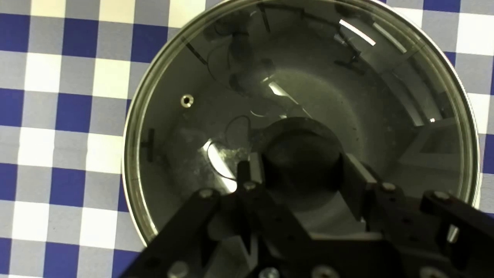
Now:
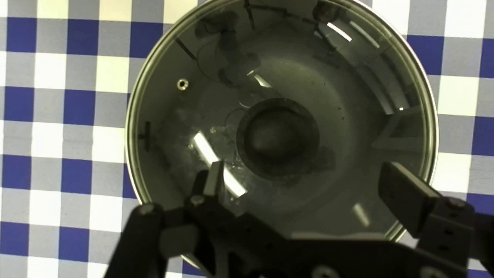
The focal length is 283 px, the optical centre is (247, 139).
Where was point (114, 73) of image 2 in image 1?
[113, 77]
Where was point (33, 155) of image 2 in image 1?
[20, 163]
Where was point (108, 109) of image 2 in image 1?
[105, 115]
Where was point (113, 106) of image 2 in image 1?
[111, 113]
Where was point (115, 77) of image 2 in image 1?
[114, 81]
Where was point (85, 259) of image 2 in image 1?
[74, 277]
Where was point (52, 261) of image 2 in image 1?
out of view
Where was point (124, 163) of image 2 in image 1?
[120, 174]
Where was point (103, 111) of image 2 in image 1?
[100, 117]
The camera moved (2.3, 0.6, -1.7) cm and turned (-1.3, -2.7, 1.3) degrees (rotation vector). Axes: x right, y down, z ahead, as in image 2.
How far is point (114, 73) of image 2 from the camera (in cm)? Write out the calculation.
Match in image 1: (113, 77)
Lens distortion: small
Corrected for the turn = (113, 77) rotated by (1.3, 2.7, -1.3) degrees = (127, 74)
Shift in x = 127 − 114 = 13 px
Pixels from centre = 127 − 247 = -120 px
Depth = (focal length × move right − pixels from centre × move ahead) / shift = (283 × 2.3 − (-120) × (-1.7)) / 13 = (650.9 − 204) / 13 = 446.9 / 13 = 34.4 cm
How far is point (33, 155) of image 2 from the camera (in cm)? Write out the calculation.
Match in image 1: (20, 163)
Lens distortion: small
Corrected for the turn = (20, 163) rotated by (1.3, 2.7, -1.3) degrees = (42, 161)
Shift in x = 42 − 33 = 9 px, too small to triangulate
Depth by eye ≈ 35.8 cm
